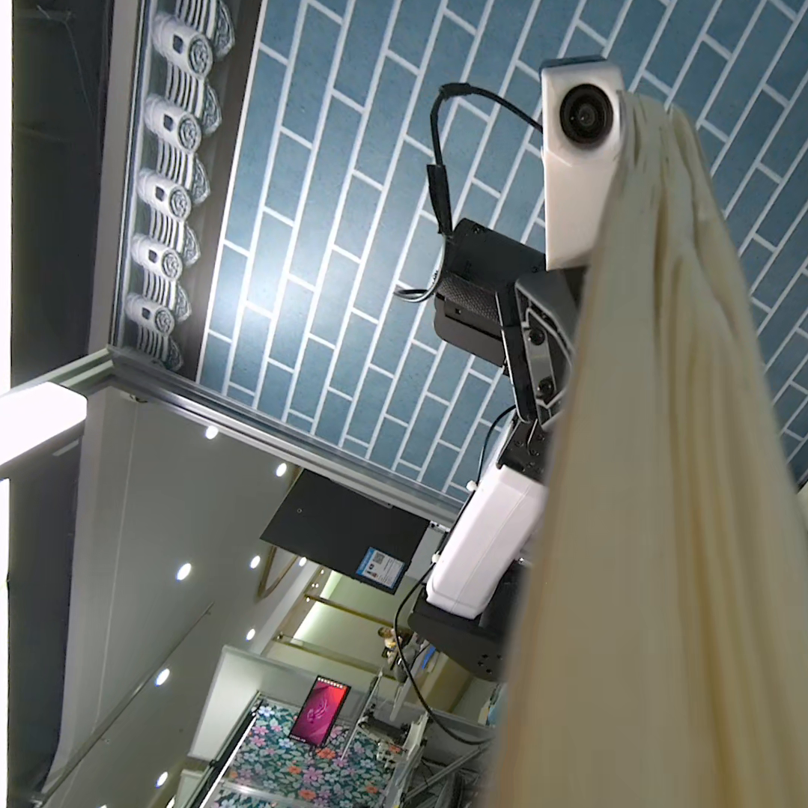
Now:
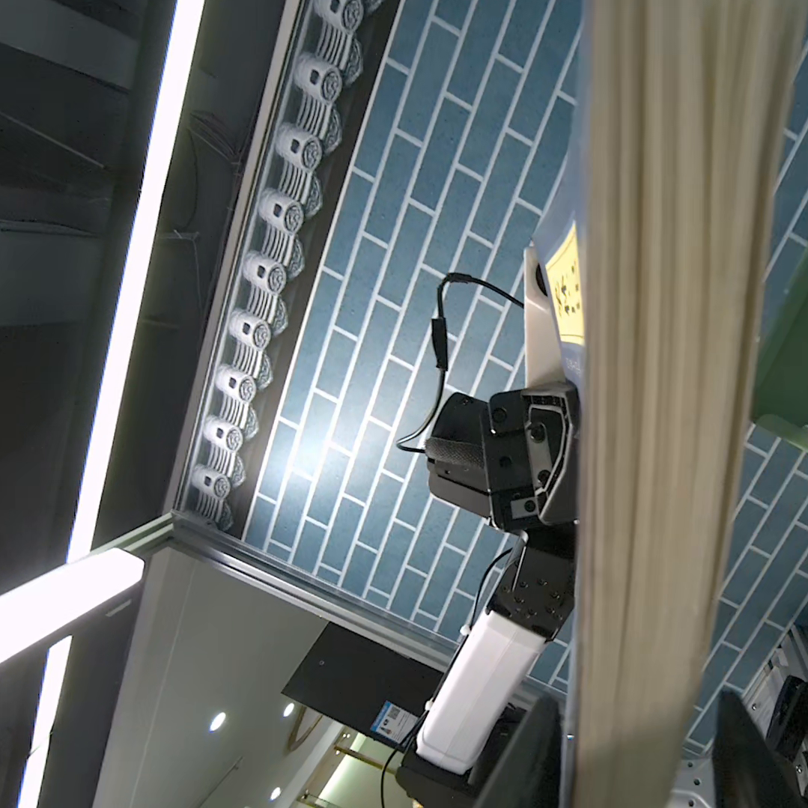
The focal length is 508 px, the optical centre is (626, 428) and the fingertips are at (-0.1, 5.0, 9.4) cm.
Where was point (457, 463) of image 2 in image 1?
[461, 304]
